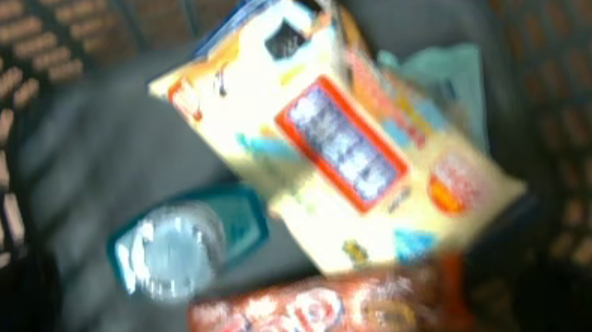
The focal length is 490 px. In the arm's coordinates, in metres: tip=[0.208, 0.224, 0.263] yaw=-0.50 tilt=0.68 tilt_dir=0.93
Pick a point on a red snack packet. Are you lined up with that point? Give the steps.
Red snack packet: pixel (319, 316)
Going straight down, the gripper lands at: (250, 239)
Error right in the image ≈ 0.048 m
Error up in the image ≈ -0.051 m
Image right, in the arm's axes = (cos(yaw), sin(yaw)) = (cos(-0.50), sin(-0.50)) = (0.878, -0.479)
Image up, in the arm's axes = (-sin(yaw), cos(yaw)) = (0.479, 0.878)
Move = error right · image right + error up · image up = 0.048 · (0.878, -0.479) + (-0.051) · (0.479, 0.878) = (0.018, -0.068) m
Target = tip + move = (0.208, 0.224) + (0.018, -0.068) = (0.226, 0.156) m
Length of the move = √(0.018² + (-0.068)²) = 0.070 m
Lined up (within 0.02 m)? 0.070 ≥ 0.02, so no
